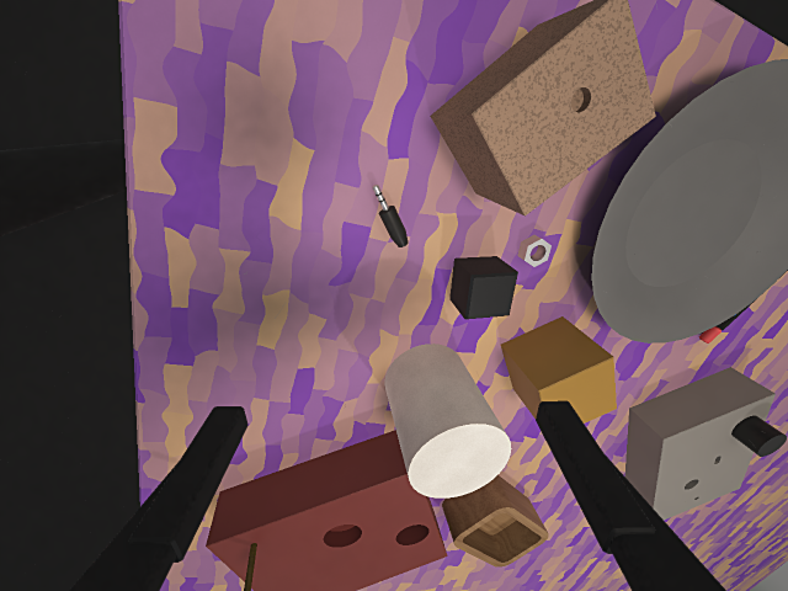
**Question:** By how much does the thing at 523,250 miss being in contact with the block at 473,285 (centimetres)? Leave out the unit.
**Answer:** 1.5

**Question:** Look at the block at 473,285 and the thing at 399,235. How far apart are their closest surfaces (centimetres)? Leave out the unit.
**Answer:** 3.3

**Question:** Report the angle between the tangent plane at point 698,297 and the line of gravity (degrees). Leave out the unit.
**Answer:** 64

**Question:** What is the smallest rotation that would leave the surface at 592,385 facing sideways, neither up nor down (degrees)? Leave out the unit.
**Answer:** 90

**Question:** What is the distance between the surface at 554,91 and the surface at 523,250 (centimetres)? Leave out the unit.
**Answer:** 9.7

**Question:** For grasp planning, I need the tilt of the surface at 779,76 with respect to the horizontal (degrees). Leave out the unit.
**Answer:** 27

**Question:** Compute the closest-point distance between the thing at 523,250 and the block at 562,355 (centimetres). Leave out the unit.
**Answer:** 5.5

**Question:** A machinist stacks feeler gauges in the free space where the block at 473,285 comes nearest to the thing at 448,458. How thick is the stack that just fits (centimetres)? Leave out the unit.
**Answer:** 3.5

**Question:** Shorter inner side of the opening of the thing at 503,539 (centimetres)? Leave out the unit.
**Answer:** 4.8

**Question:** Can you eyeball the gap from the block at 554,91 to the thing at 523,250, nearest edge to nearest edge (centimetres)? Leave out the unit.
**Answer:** 4.4

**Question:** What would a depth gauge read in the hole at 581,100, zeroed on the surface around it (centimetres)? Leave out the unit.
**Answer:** 0.4

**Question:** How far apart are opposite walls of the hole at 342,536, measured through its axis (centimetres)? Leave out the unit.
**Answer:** 2.8

